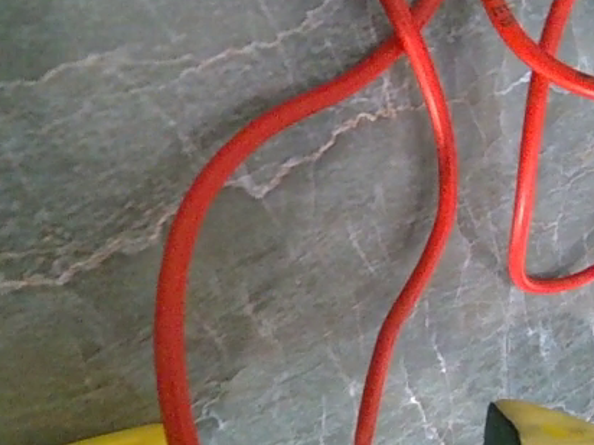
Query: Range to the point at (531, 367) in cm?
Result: Approx. 13.9 centimetres.
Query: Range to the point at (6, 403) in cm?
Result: Approx. 7.5 centimetres.
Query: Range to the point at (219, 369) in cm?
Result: Approx. 9.1 centimetres.
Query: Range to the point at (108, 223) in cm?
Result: Approx. 7.5 centimetres.
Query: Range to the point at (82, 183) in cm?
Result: Approx. 7.1 centimetres.
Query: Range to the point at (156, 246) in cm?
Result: Approx. 7.9 centimetres.
